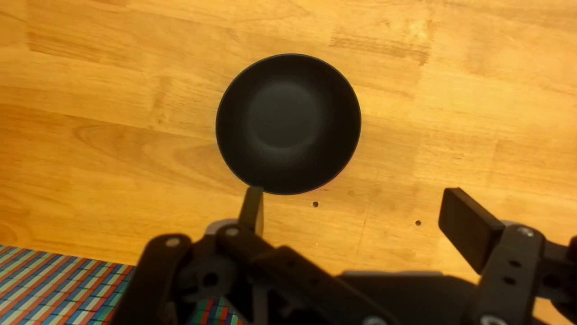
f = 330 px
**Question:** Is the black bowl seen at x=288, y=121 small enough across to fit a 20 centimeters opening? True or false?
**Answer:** true

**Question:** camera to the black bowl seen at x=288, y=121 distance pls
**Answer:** 463 millimeters

